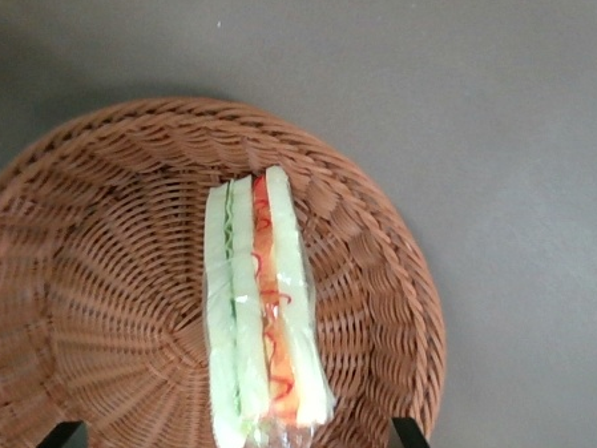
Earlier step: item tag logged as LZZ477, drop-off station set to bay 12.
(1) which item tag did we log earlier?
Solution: The logged item tag was LZZ477.
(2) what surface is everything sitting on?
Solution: A plain grey surface
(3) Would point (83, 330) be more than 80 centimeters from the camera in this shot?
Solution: no
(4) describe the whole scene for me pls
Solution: A round brown wicker-style basket sits on a plain grey surface, partly cut off by the left and bottom edges. Inside it is a sandwich in clear wrap, with pale bread-like layers and green and orange-red fillings. Two dark gripper tips show at the bottom edge.
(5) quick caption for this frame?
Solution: A wrapped toy-like sandwich lies in a round brown woven basket.
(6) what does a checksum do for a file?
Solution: It lets you check whether the file's data has changed or been corrupted.
